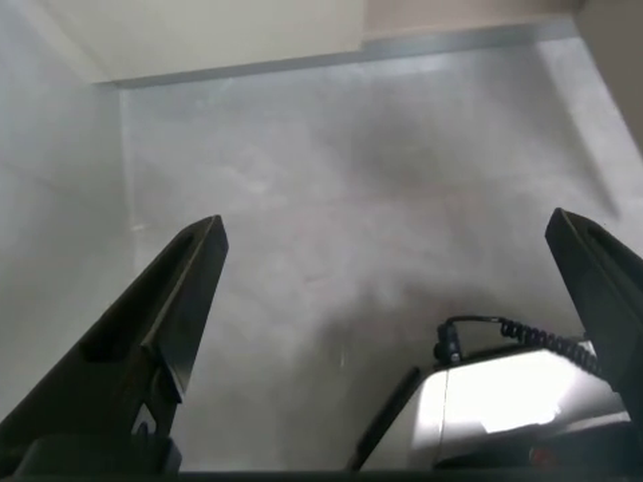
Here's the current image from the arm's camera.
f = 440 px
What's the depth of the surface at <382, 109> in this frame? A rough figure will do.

815 millimeters

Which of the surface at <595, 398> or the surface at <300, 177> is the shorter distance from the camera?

the surface at <595, 398>

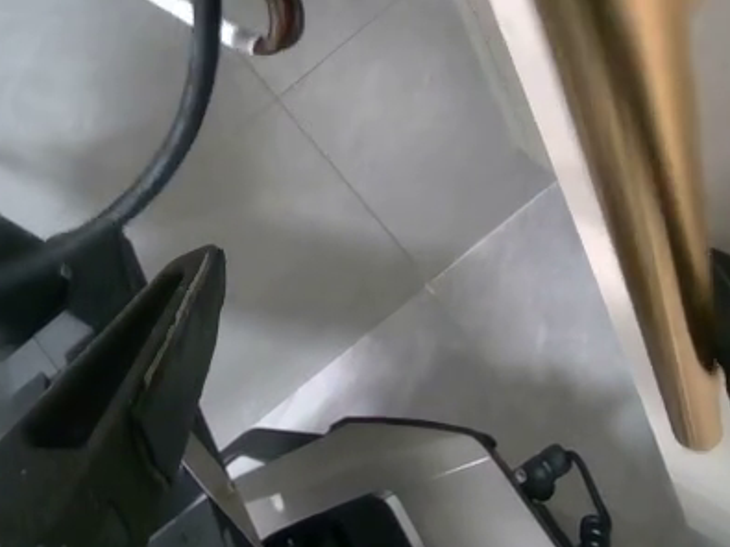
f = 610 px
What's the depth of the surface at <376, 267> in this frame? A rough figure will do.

869 millimeters

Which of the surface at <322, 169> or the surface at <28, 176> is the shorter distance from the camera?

the surface at <28, 176>

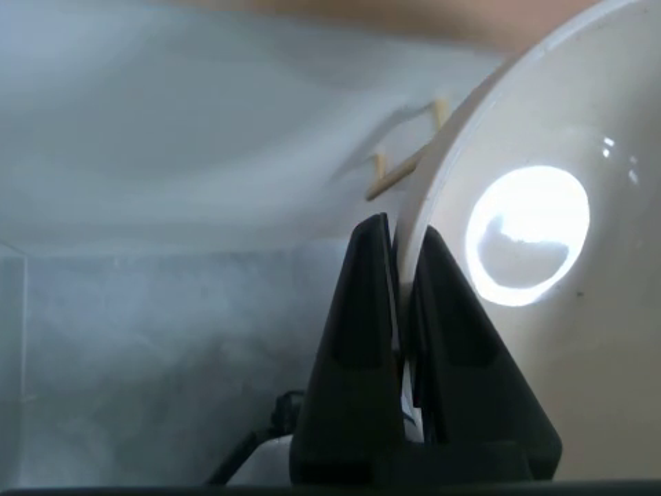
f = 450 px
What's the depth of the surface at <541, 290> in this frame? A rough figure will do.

171 millimeters

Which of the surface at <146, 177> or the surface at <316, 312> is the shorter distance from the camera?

the surface at <146, 177>

